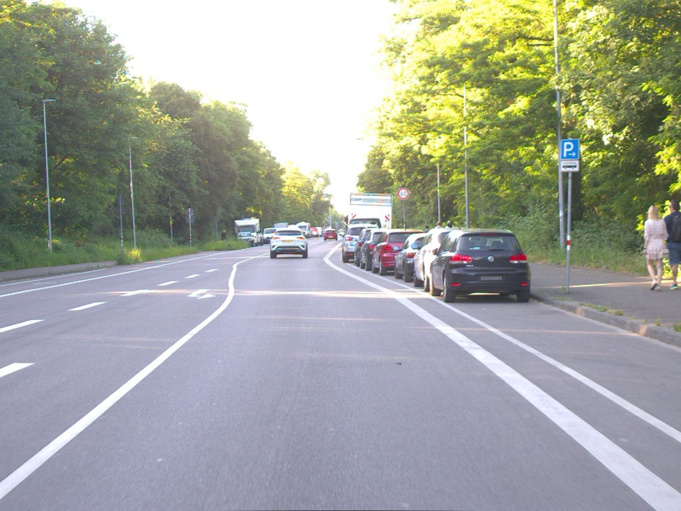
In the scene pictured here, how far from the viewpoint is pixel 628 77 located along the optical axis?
37886 millimetres

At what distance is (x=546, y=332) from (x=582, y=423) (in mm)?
9631

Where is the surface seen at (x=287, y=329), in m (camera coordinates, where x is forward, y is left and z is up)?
(21.44, 0.79, -1.08)

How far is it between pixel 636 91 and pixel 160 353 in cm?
2222

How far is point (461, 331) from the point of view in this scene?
21.3 metres

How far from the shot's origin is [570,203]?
49194 mm

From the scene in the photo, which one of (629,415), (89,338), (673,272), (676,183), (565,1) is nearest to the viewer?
(629,415)

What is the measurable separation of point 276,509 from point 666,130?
1251 inches

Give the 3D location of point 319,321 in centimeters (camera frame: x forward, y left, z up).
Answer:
(2347, 33, -105)

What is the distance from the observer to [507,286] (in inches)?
1141

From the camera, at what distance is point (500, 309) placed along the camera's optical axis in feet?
87.3

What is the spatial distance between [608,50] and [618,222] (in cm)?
906

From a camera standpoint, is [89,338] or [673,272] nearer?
[89,338]

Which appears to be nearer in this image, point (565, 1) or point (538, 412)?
point (538, 412)

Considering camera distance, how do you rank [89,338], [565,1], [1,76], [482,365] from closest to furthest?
[482,365]
[89,338]
[565,1]
[1,76]

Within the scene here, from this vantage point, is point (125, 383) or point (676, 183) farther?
point (676, 183)

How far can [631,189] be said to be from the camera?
158ft

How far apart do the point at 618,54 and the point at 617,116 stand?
6.08ft

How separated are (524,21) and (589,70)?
15.4 feet

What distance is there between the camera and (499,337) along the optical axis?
20.3 m

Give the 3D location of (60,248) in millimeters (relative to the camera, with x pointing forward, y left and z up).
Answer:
(74241, 14257, 363)

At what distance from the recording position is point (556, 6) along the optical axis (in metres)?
47.0

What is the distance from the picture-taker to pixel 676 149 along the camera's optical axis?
38.9 metres
